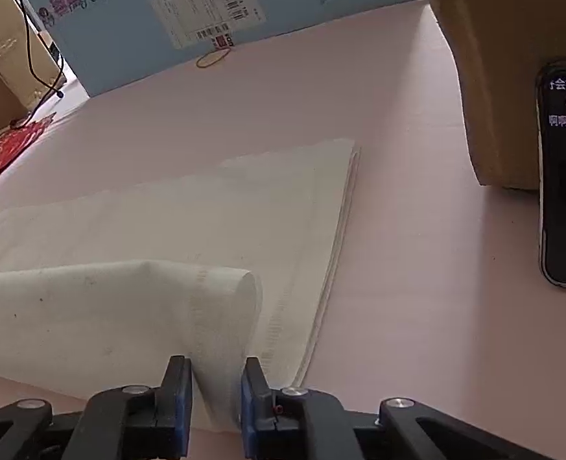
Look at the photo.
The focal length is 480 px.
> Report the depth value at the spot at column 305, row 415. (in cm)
9.1 centimeters
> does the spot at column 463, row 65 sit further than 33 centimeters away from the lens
nope
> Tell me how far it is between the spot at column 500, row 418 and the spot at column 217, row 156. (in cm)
25.6 centimeters
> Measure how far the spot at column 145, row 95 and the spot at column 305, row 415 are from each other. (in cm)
50.0 centimeters
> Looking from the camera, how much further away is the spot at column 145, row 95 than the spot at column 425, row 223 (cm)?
31.9 centimeters
